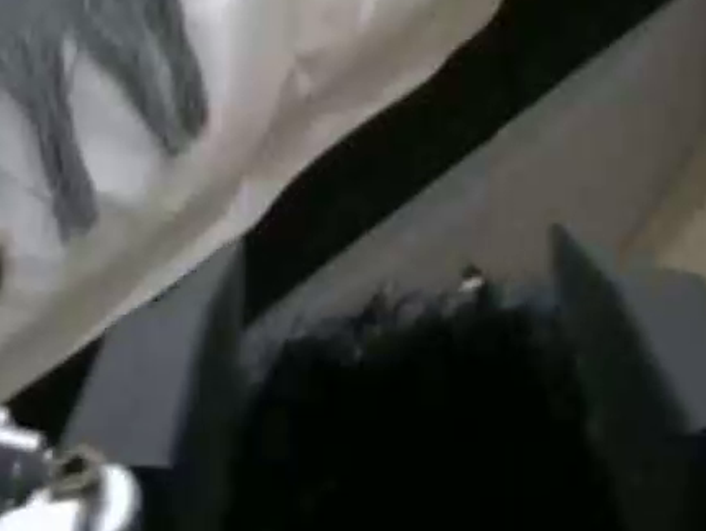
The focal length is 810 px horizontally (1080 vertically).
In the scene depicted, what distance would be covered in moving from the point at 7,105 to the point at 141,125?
0.08 m

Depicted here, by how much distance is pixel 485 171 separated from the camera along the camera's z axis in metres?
0.77

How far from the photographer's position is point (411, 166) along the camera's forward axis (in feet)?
2.43

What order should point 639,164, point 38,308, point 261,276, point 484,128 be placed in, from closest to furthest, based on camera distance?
point 38,308, point 261,276, point 484,128, point 639,164

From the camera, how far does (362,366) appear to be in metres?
0.23

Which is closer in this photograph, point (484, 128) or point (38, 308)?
point (38, 308)

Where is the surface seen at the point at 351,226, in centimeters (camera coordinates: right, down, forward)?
(-0.2, -2.6, 71.3)

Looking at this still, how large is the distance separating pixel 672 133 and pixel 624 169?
0.404 ft

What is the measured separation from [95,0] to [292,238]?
9.29 inches

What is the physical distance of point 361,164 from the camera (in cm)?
69.8

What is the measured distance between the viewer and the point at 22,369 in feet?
1.71

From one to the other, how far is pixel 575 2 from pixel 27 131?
564 mm

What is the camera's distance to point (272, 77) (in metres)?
0.57

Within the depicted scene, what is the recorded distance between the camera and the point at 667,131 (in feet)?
3.22

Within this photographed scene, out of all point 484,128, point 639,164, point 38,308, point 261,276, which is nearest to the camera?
point 38,308

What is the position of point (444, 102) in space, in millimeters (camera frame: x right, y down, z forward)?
(84, -113, 741)

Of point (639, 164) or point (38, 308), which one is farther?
point (639, 164)

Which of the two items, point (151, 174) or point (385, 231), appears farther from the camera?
point (385, 231)

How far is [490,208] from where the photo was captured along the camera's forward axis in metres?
0.77

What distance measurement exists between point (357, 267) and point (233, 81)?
210 millimetres

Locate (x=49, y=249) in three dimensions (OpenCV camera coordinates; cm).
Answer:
(-18.9, -0.8, 49.9)

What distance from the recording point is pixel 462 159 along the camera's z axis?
780mm

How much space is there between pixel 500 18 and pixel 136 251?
394mm
